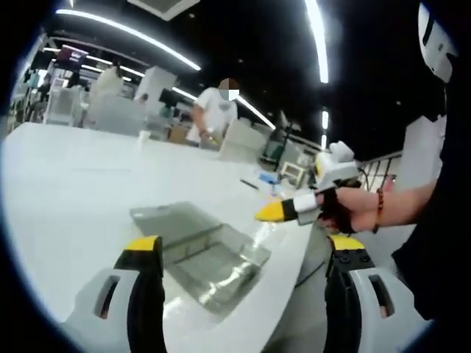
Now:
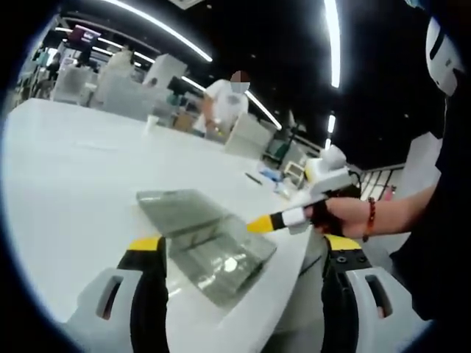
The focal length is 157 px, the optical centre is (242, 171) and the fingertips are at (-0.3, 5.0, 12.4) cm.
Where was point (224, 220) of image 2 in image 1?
[217, 231]
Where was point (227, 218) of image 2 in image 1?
[221, 227]
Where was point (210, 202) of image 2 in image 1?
[203, 214]
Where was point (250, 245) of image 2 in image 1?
[244, 253]
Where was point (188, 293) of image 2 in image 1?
[183, 300]
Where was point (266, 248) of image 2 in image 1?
[260, 254]
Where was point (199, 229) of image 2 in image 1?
[192, 241]
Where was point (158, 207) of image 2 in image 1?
[151, 222]
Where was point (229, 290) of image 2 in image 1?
[223, 297]
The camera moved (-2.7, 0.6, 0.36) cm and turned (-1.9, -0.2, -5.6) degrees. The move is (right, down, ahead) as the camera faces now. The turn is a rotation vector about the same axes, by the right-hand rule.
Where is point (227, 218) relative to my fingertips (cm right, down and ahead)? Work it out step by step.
Same point in image 1: (221, 227)
Lens distortion: too large to triangulate
Depth by eye ≈ 30.9 cm
Right of the camera ≈ -2.9 cm
Down from the camera ≈ 9.6 cm
From the fingertips = (right, down, depth) - fingertips = (-2.9, 9.6, 30.9) - (-0.3, 5.0, 12.4) = (-2.6, 4.6, 18.5) cm
Between the fingers? no
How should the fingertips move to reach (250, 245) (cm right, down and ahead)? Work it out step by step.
Same point in image 1: (244, 253)
Lens distortion: too large to triangulate
Depth by eye ≈ 29.6 cm
Right of the camera ≈ 1.7 cm
Down from the camera ≈ 15.4 cm
From the fingertips = (right, down, depth) - fingertips = (1.7, 15.4, 29.6) - (-0.3, 5.0, 12.4) = (2.0, 10.4, 17.2) cm
Between the fingers? no
